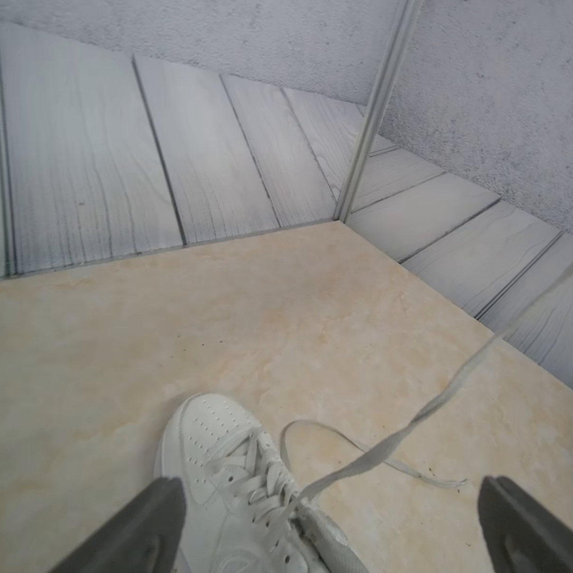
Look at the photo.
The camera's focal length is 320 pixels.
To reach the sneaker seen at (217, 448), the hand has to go left.
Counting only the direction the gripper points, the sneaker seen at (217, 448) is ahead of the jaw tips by 0.118 m.
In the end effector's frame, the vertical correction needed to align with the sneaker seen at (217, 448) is 0.125 m down.
